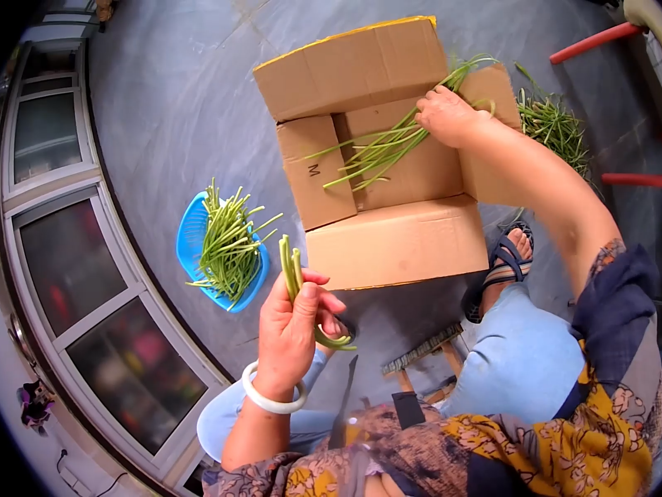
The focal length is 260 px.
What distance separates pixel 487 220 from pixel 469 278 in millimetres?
144

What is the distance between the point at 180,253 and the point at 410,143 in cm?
66.0

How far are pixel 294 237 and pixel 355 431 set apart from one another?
0.474 meters

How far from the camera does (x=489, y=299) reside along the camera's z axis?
0.433 meters

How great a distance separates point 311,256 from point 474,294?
0.394 metres

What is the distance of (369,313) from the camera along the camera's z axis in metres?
0.651

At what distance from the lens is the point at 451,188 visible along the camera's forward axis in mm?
476

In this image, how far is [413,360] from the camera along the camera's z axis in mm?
626

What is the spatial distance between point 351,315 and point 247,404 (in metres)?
0.455

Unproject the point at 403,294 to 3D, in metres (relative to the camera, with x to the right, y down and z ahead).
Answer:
(0.177, 0.114, 0.601)

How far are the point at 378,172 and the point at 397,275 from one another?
0.719 feet

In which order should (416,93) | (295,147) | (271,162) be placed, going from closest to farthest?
(416,93), (295,147), (271,162)

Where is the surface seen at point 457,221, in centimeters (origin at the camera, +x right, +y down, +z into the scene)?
(22.0, -4.6, 40.2)

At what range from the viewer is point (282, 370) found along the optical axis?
22.1 cm

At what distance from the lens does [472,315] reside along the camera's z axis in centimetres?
54.3

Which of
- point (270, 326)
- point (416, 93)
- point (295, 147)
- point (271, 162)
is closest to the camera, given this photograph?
point (270, 326)

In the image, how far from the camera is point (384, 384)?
70.8 cm

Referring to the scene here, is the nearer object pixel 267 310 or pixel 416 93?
pixel 267 310

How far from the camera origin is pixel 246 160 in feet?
1.963

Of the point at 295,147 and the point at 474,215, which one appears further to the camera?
the point at 295,147

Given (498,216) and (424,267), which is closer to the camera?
(424,267)

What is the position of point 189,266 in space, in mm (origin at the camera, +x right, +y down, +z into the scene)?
(-419, 54, 664)

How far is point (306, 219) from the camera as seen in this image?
0.497 metres
